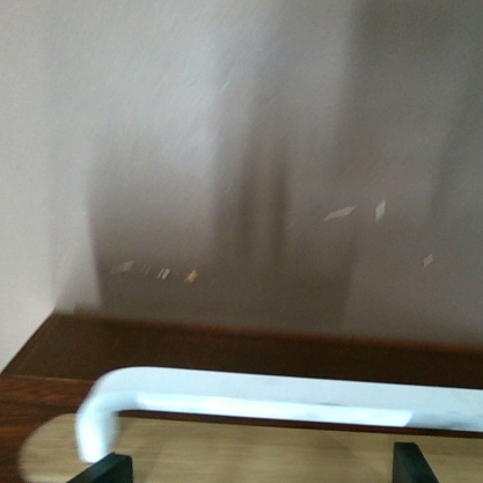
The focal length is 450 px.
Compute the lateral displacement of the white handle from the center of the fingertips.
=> left: 3.1 cm
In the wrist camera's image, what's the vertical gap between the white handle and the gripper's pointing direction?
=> up: 3.3 cm
